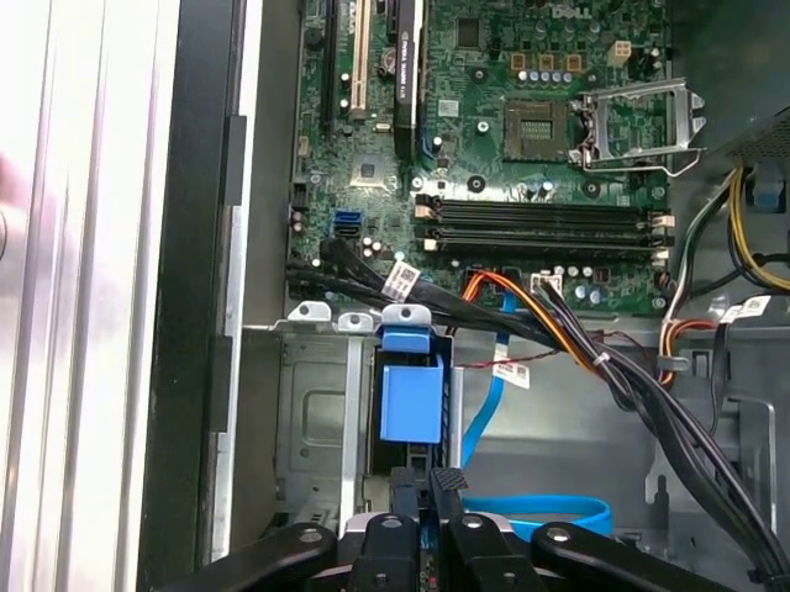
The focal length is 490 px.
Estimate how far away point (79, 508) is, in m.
0.327
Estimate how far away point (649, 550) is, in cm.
30.9
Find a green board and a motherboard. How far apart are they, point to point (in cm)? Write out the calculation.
Green board: pixel (349, 169), depth ≈ 32.1 cm
Motherboard: pixel (491, 135), depth ≈ 32.2 cm
Difference in the image plane ≈ 9.6 cm
Depth difference = 32.2 - 32.1 = 0.1 cm
Total distance = sqrt(difference in the image plane^2 + depth difference^2) = sqrt(9.6^2 + 0.1^2) = 9.6 cm
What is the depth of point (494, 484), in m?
0.322
